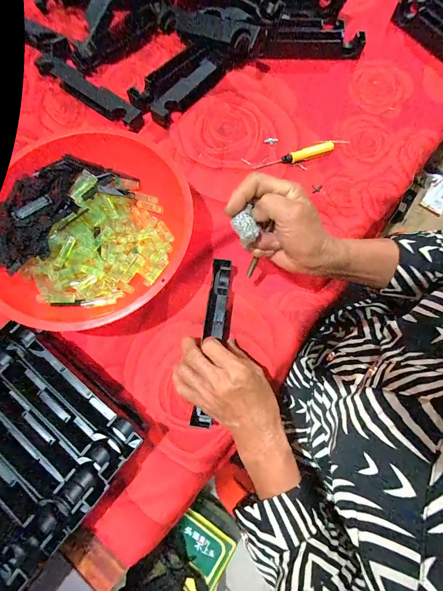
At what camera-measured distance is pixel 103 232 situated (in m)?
0.387

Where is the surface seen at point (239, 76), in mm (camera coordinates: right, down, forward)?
(31, -364, 497)

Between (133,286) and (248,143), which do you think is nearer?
(133,286)

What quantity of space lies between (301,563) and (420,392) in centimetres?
19.2

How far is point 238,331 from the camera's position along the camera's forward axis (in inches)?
14.73

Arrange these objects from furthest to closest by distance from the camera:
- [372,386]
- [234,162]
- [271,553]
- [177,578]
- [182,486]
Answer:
1. [177,578]
2. [234,162]
3. [182,486]
4. [271,553]
5. [372,386]

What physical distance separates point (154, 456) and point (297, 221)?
296 millimetres

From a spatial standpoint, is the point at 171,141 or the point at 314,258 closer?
the point at 314,258

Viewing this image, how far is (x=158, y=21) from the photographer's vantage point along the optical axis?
0.508 meters

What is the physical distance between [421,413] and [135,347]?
0.301 metres

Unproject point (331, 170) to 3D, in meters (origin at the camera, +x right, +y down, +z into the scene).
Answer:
(0.167, -0.189, 0.453)

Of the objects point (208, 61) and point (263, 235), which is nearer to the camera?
point (263, 235)

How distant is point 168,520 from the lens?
32.6 cm

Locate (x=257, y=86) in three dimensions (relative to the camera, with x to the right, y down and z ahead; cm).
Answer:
(5.9, -34.5, 49.4)

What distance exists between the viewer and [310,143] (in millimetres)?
466

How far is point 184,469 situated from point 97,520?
4.09 inches

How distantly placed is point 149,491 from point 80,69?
0.615m

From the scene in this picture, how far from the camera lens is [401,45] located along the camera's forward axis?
0.521m

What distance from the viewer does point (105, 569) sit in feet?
1.027

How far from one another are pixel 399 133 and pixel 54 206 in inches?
20.39

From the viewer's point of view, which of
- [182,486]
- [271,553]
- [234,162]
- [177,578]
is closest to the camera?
[271,553]

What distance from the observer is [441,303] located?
24.3 centimetres

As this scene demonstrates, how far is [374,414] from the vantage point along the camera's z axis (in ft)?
0.731
